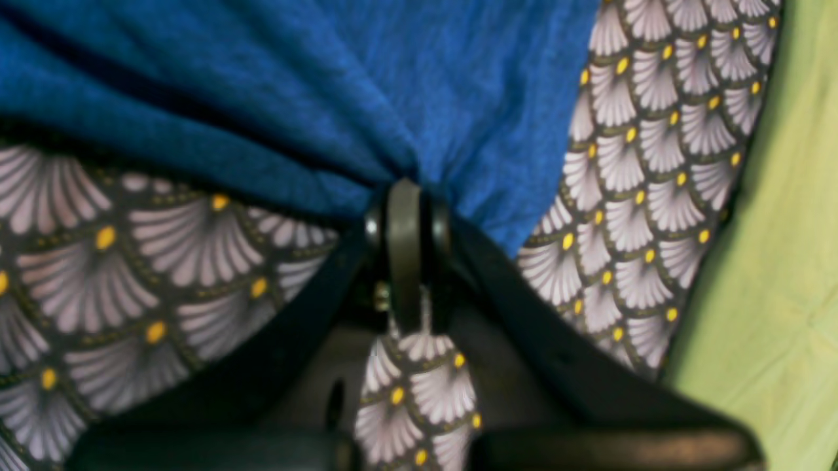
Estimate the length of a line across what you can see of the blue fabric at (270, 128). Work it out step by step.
Real size ≈ 15.3 cm
Endpoints: (55, 128), (567, 128)
Apparent size = 567 − 55 = 512 px
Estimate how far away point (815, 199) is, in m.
0.201
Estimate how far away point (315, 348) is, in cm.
6.0
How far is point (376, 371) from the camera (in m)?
0.123
